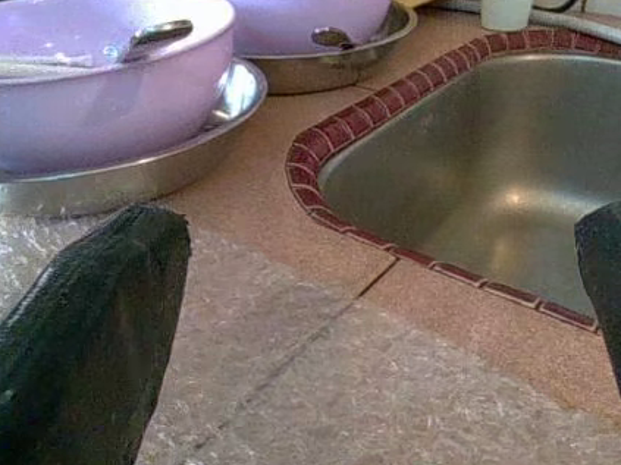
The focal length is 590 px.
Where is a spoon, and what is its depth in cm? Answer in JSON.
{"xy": [331, 37], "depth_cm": 35.0}
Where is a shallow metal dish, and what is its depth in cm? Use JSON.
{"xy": [85, 191], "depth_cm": 23.3}
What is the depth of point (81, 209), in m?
0.24
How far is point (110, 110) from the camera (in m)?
0.23
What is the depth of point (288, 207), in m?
0.25
